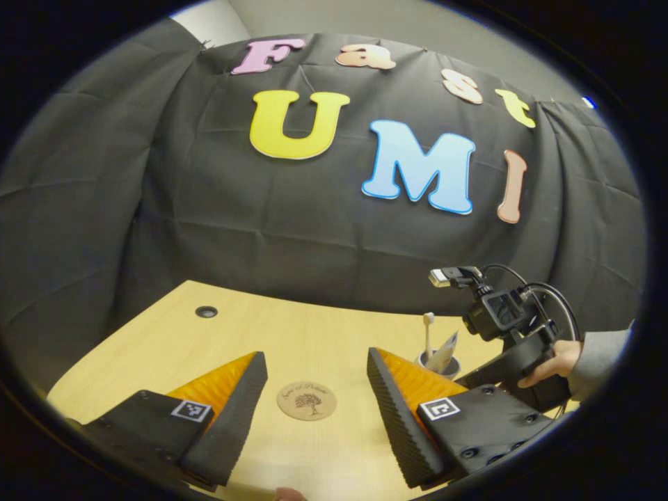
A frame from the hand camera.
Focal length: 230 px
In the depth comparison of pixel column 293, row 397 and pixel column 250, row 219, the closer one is pixel column 293, row 397.
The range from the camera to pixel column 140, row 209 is 64 centimetres.
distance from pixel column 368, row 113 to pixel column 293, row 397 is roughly 94 centimetres
